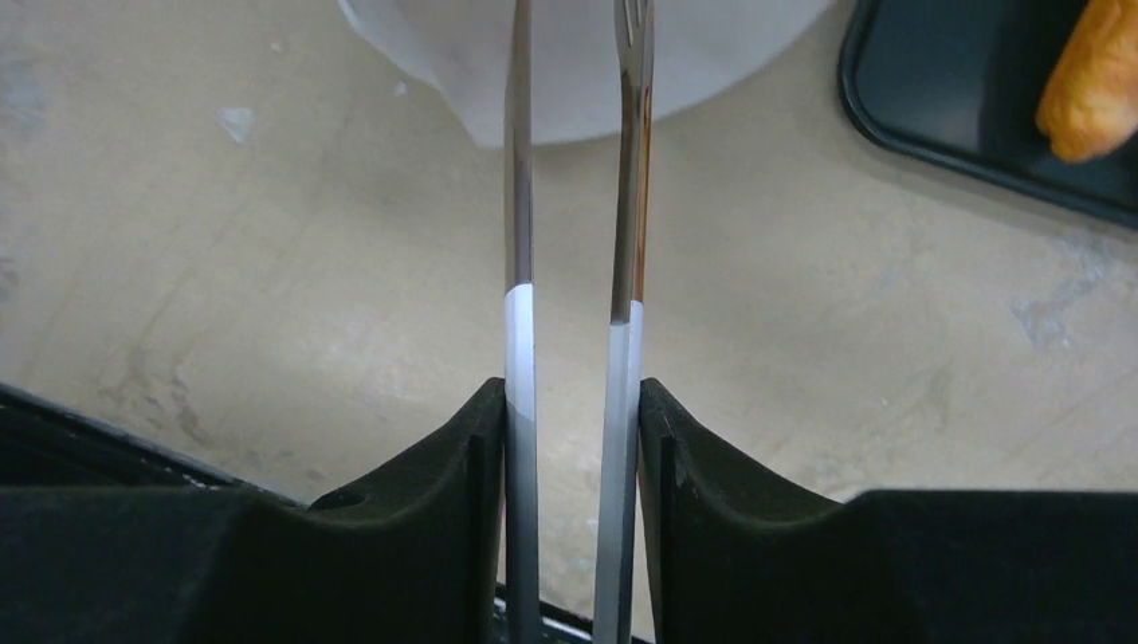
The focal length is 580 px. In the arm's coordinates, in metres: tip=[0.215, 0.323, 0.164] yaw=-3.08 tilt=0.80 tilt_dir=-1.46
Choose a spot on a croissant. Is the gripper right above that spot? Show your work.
Croissant: pixel (1089, 106)
Where the gripper would land: (594, 332)
Error right in the picture ≈ 0.211 m
Error up in the picture ≈ 0.099 m
Picture right, in the arm's axes = (cos(yaw), sin(yaw)) = (cos(-3.08), sin(-3.08)) = (-0.998, -0.062)
Picture up, in the arm's axes = (-sin(yaw), cos(yaw)) = (0.062, -0.998)
Move = error right × picture right + error up × picture up = 0.211 × (-0.998, -0.062) + 0.099 × (0.062, -0.998) = (-0.204, -0.112) m
Target = tip + move = (0.215, 0.323) + (-0.204, -0.112) = (0.011, 0.211) m
Distance to move = √((-0.204)² + (-0.112)²) = 0.233 m
Lined up (within 0.02 m)? 0.233 ≥ 0.02, so no
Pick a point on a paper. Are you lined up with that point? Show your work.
Paper: pixel (440, 36)
Where the gripper would land: (594, 332)
Error right in the picture ≈ -0.072 m
Error up in the picture ≈ 0.143 m
Picture right, in the arm's axes = (cos(yaw), sin(yaw)) = (cos(-3.08), sin(-3.08)) = (-0.998, -0.062)
Picture up, in the arm's axes = (-sin(yaw), cos(yaw)) = (0.062, -0.998)
Move = error right × picture right + error up × picture up = -0.072 × (-0.998, -0.062) + 0.143 × (0.062, -0.998) = (0.081, -0.138) m
Target = tip + move = (0.215, 0.323) + (0.081, -0.138) = (0.296, 0.185) m
Distance to move = √(0.081² + (-0.138)²) = 0.160 m
Lined up (within 0.02 m)? 0.160 ≥ 0.02, so no
